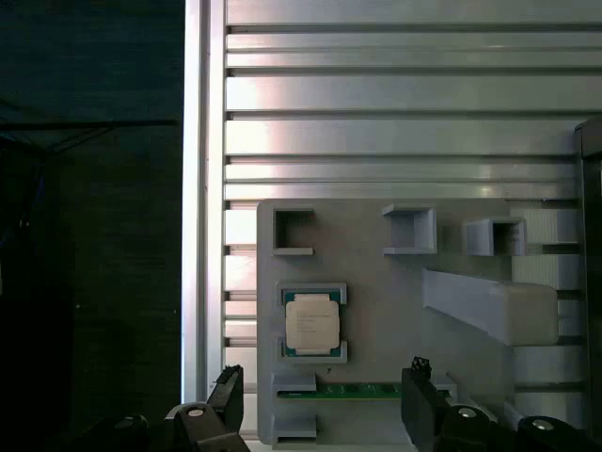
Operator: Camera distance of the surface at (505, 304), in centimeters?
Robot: About 17.9 centimeters.
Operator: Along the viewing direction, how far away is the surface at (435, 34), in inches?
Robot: About 12.1 inches.
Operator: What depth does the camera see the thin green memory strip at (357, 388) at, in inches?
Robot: About 11.9 inches.
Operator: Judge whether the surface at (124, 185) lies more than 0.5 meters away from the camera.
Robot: Yes.
